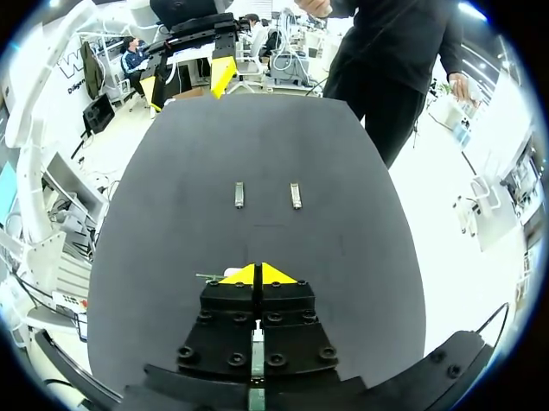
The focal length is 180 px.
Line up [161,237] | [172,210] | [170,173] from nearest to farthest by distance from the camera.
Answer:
1. [161,237]
2. [172,210]
3. [170,173]

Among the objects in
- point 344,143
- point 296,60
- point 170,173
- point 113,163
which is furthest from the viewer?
point 296,60

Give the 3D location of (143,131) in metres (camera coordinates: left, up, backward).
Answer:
(1.568, 0.890, -1.662)

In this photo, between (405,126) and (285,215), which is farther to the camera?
(405,126)

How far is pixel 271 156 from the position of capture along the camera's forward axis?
0.386 metres

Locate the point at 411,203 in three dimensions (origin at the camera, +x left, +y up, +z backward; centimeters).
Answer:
(-124.4, 0.9, -131.0)

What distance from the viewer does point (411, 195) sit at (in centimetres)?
135.6

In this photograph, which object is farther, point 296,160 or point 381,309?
point 296,160

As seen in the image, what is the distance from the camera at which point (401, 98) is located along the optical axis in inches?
18.01

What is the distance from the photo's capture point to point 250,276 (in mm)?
106

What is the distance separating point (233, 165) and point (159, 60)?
26.2 centimetres

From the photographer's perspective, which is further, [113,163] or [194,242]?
[113,163]

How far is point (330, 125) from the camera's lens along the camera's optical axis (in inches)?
18.19

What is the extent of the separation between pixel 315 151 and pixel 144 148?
0.457 meters

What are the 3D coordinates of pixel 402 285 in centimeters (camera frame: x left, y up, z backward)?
(-23.5, -14.7, -24.9)

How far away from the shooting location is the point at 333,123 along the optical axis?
0.469 meters

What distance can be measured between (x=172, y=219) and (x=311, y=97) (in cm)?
57.4

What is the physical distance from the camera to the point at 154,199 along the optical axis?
318mm

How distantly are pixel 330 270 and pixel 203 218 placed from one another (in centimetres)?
23.1

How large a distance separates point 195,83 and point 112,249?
2.959 meters

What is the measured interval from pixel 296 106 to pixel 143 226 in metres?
0.523

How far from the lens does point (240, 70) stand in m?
1.771

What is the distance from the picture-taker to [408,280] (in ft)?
0.833
